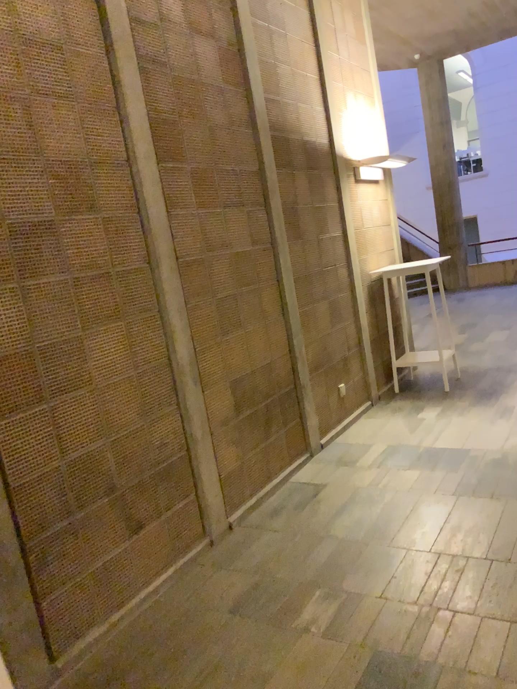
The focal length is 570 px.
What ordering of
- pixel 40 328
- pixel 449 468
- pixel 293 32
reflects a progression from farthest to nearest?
pixel 293 32
pixel 449 468
pixel 40 328

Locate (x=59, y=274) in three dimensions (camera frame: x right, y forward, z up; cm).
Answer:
(-85, 245, 27)

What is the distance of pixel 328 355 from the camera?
4.56 meters

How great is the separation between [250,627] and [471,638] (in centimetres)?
87

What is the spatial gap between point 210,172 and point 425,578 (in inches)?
96.8

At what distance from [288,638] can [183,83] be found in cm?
286

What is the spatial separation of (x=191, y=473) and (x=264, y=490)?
72 cm

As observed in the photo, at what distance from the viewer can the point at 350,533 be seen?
3.00 m

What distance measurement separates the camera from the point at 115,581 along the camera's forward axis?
2.60 metres

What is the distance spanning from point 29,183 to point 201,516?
75.0 inches

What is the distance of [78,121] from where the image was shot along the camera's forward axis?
2.59 metres

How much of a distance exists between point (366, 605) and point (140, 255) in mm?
1914

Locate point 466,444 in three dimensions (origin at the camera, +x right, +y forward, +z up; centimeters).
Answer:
(141, 387, -72)

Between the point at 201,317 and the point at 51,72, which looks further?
the point at 201,317

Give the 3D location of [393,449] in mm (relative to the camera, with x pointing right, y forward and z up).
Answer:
(953, 4023, -789)

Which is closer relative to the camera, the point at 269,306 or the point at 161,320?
the point at 161,320

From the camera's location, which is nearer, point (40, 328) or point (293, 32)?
point (40, 328)

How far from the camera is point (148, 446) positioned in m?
2.83

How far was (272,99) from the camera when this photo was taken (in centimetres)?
408

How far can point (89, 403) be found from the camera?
255 centimetres

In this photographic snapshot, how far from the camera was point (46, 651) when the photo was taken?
2256 mm

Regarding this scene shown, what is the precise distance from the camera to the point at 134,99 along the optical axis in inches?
113

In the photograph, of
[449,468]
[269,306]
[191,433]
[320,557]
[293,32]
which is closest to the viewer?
[320,557]
